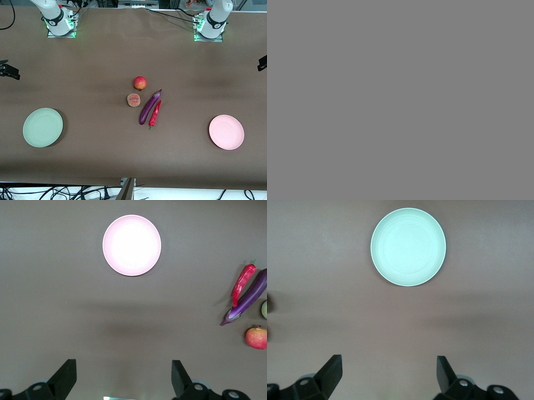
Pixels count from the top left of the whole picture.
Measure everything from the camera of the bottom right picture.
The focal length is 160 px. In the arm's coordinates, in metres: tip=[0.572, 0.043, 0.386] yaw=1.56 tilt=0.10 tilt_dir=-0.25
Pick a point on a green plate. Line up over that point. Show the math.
Green plate: at (408, 247)
Where the gripper would land: (399, 294)
Error right in the image: about 0.029 m
Error up in the image: about 0.150 m
Image right, in the arm's axes = (cos(yaw), sin(yaw)) = (cos(1.56), sin(1.56)) = (0.011, 1.000)
Image up, in the arm's axes = (-sin(yaw), cos(yaw)) = (-1.000, 0.011)
Move = error right * image right + error up * image up = 0.029 * (0.011, 1.000) + 0.150 * (-1.000, 0.011) = (-0.150, 0.031) m
New position = tip + move = (0.572, 0.043) + (-0.150, 0.031) = (0.422, 0.074) m
Length of the move = sqrt((-0.150)^2 + 0.031^2) = 0.153 m
Already lined up (within 0.02 m)? 0.153 >= 0.02, so no
